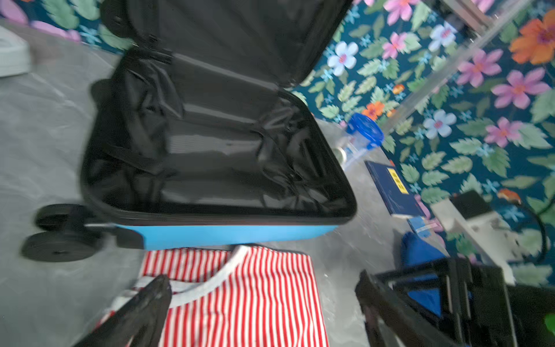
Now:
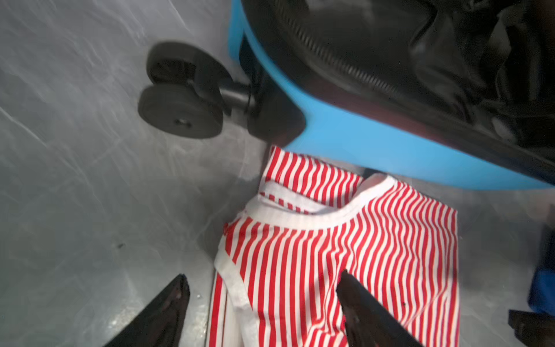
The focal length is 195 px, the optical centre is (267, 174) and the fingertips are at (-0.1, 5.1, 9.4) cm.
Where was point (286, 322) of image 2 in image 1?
out of view
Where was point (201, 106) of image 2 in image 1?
[70, 240]
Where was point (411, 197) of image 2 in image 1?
[268, 256]
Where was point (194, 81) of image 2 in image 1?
[66, 225]
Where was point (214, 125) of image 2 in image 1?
[86, 249]
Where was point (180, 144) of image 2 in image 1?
[64, 268]
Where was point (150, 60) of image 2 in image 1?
[36, 217]
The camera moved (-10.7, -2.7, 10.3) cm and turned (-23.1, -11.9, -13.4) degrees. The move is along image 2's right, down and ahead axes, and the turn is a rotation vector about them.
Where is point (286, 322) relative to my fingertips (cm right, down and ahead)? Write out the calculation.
In image 1: out of view, so can't triangulate
Estimated depth ~ 16.3 cm
Right of the camera ~ 1.6 cm
Down from the camera ~ 11.6 cm
Offset = (right, down, depth) - fingertips = (1.6, 11.6, 16.3) - (-0.1, 5.1, 9.4) = (1.7, 6.5, 6.9) cm
Would the fingertips close on that exact spot? no
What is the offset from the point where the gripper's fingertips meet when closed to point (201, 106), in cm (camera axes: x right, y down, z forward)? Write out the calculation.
In image 1: (70, 240)
Lens distortion: small
With the camera's turn undone = (70, 240) rotated by (23.1, 11.9, 13.4) degrees = (140, 120)
Shift in x = 140 - 201 = -61 px
Pixels from centre = 140 - 267 = -127 px
Depth = (focal length * move right - pixels from centre * move ahead) / shift = (195 * (-10.7) - (-127) * 10.3) / (-61) = (-2086.5 - (-1308.1)) / (-61) = -778.4 / (-61) = 12.8 cm
Right of the camera ~ -4.3 cm
Down from the camera ~ -4.2 cm
Offset = (right, down, depth) - fingertips = (-4.3, -4.2, 12.8) - (-0.1, 5.1, 9.4) = (-4.2, -9.3, 3.4) cm
Would the fingertips close on that exact spot? no
